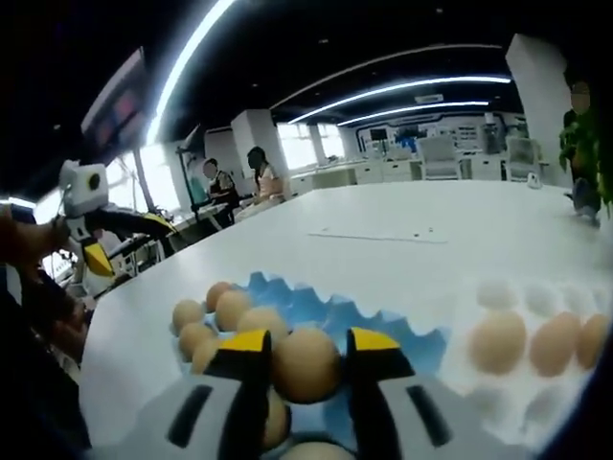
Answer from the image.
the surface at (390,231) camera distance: 34.6cm
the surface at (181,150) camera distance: 147.9cm
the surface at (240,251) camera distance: 44.0cm
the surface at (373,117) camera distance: 537.4cm
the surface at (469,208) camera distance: 34.4cm
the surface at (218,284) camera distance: 20.4cm
